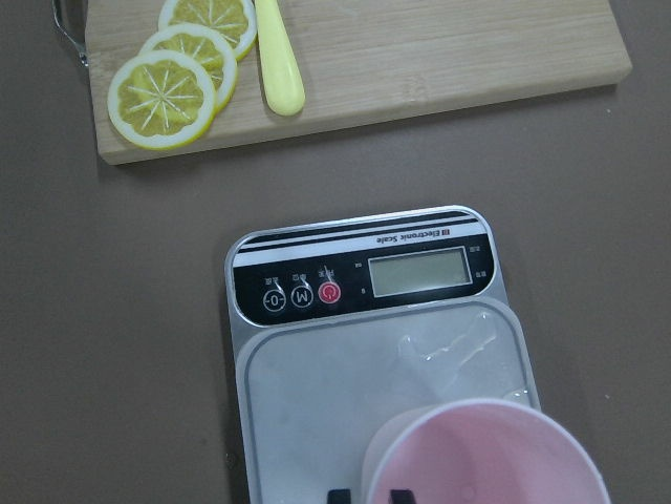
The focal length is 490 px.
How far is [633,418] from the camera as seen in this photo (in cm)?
27.6

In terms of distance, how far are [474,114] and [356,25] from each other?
3.60 inches

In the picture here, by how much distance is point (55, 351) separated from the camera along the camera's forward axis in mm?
260

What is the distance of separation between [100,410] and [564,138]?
1.037 feet

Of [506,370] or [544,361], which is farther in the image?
[544,361]

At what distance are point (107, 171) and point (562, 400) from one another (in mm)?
292

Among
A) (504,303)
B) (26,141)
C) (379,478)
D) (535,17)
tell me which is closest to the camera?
(379,478)

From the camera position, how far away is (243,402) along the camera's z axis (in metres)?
0.228

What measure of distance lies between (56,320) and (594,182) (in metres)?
0.327

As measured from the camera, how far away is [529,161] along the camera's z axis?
30.5 cm

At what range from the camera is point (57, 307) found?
265 mm

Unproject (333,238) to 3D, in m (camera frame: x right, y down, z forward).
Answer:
(-0.001, -0.009, 0.263)

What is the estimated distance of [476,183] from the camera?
0.299 metres

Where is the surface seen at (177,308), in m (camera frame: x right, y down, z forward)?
(-0.088, 0.029, 0.270)

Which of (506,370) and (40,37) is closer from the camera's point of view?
(506,370)

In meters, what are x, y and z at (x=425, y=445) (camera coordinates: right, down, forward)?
(0.041, 0.088, 0.224)

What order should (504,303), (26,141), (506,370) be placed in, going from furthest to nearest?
(26,141)
(504,303)
(506,370)

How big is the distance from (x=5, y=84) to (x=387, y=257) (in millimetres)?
250

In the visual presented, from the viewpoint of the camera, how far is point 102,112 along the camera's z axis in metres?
0.273

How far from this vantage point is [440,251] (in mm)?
266

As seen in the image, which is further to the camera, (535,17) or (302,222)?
(535,17)

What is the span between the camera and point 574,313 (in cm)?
28.6

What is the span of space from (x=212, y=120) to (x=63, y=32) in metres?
0.118
